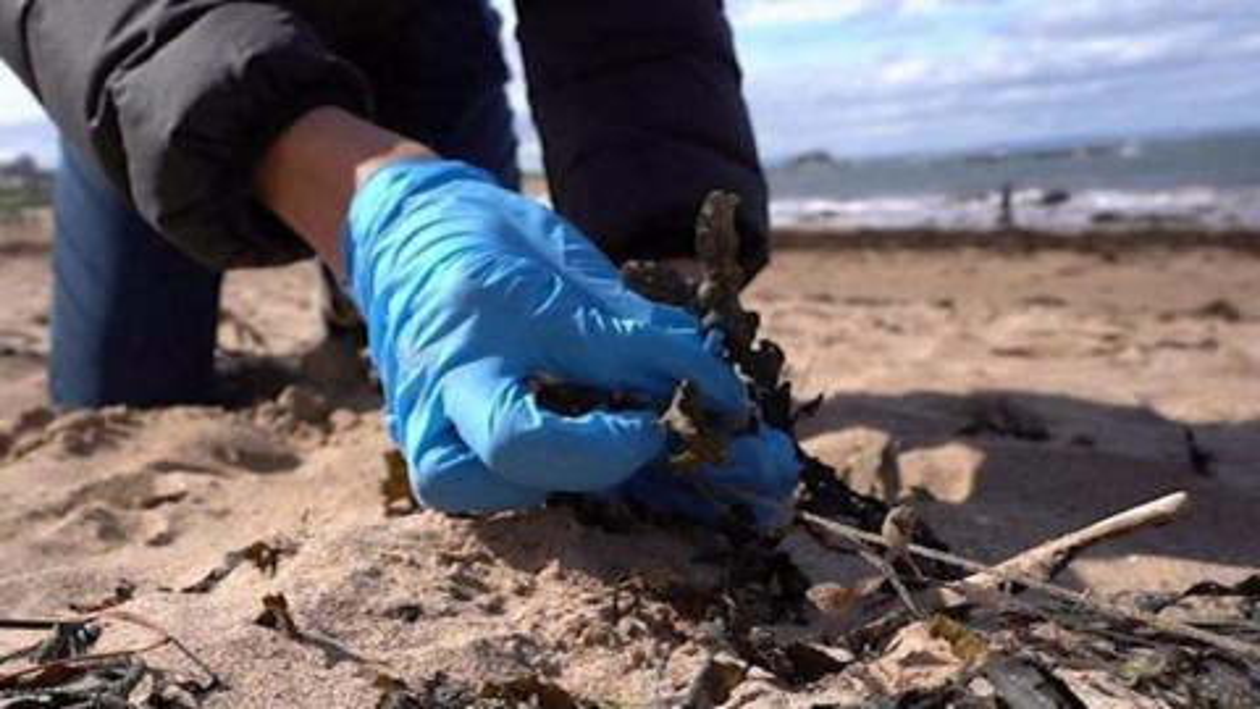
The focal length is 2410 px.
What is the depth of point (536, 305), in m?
0.902
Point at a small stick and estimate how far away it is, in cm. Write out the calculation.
Position in the image: (1085, 539)
Edges: (969, 584), (1187, 497)
Size in the image = sqrt((1187 - 969)**2 + (584 - 497)**2) = 235 px
Physical size ~ 8.2 cm
Distance from the camera = focal length * physical size / size in the image = 2410 * 8.2 / 235 = 84.1 cm
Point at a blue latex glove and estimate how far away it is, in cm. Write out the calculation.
Position in the image: (507, 329)
Edges: (355, 203), (649, 460)
Size in the image = sqrt((649 - 355)**2 + (460 - 203)**2) = 390 px
Physical size ~ 14.7 cm
Distance from the camera = focal length * physical size / size in the image = 2410 * 14.7 / 390 = 90.8 cm
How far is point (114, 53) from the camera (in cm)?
102.9
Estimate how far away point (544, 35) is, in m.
1.203
